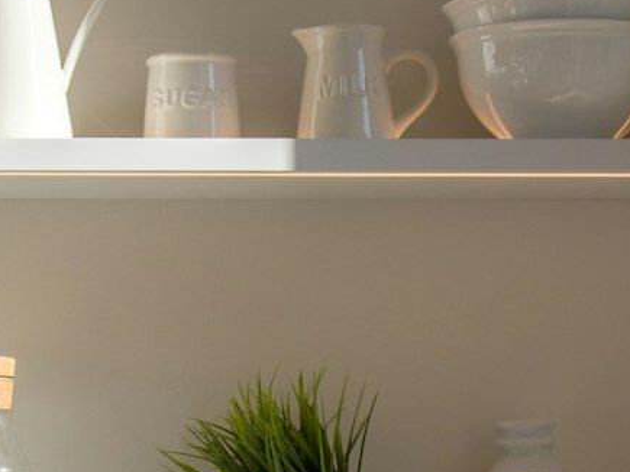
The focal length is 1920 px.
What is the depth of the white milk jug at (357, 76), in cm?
147.4
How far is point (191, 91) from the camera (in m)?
1.476
